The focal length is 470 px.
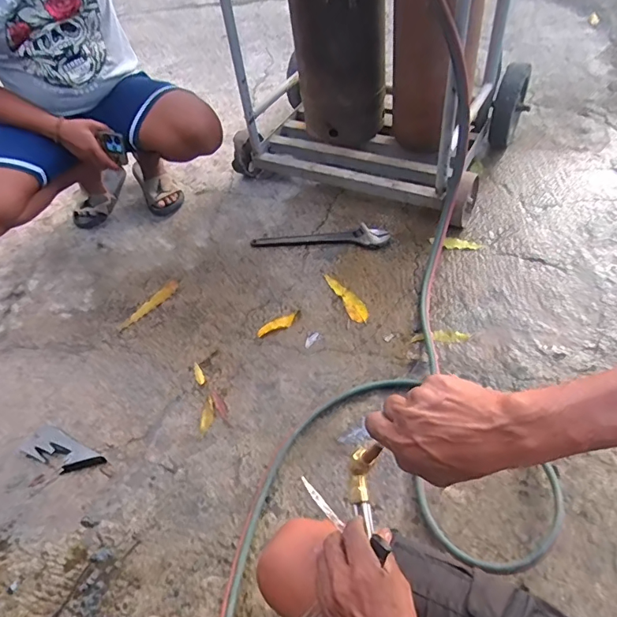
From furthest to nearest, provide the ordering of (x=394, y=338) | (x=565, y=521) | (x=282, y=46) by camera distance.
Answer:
1. (x=282, y=46)
2. (x=394, y=338)
3. (x=565, y=521)

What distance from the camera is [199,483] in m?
0.874

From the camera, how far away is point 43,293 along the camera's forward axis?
1.241 meters

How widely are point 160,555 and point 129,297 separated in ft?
2.089

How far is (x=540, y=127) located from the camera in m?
1.429

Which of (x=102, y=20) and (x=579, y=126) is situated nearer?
(x=102, y=20)

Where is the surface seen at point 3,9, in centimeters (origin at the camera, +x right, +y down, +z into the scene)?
(-62.4, -61.1, 95.4)

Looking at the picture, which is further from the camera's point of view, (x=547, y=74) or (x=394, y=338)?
(x=547, y=74)

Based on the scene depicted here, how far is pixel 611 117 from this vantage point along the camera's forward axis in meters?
1.390

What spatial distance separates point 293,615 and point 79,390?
0.735 meters

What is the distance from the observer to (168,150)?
1.088 metres

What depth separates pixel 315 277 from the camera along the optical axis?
1.164 m

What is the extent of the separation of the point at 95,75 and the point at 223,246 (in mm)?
500

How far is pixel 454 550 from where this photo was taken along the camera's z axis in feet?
2.399

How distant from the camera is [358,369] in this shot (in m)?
0.988

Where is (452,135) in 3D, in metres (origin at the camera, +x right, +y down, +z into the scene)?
(0.325, -0.391, 1.054)

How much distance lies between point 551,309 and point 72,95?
1199 millimetres

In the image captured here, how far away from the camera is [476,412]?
15.06 inches

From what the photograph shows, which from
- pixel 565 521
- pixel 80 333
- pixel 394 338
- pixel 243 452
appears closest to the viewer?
pixel 565 521

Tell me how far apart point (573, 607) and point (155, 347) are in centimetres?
92.2

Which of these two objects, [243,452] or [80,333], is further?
[80,333]

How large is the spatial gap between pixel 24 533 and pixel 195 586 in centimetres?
34.4

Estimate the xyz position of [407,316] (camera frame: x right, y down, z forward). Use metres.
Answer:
(0.224, 0.019, 1.057)
